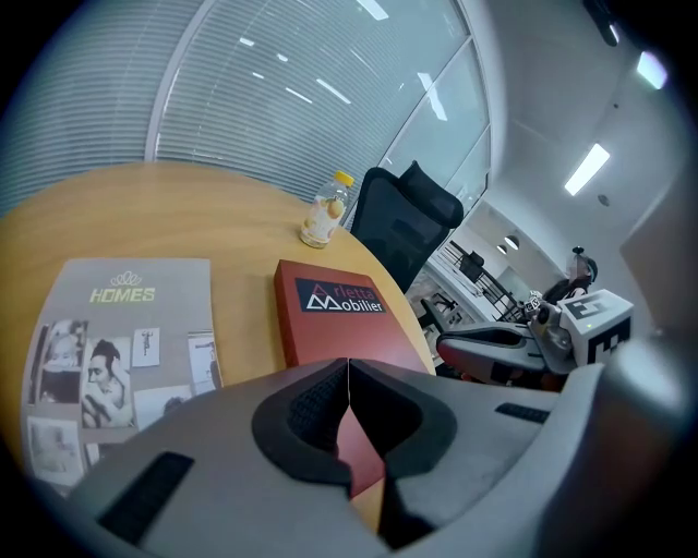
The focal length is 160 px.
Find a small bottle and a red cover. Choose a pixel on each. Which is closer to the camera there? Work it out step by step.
Small bottle: pixel (328, 208), depth ≈ 30.3 cm
Red cover: pixel (333, 314), depth ≈ 18.7 cm
Compare the depths: 18.7 < 30.3
Answer: red cover
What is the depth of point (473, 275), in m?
2.411
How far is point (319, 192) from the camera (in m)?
0.308
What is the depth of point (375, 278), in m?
0.400
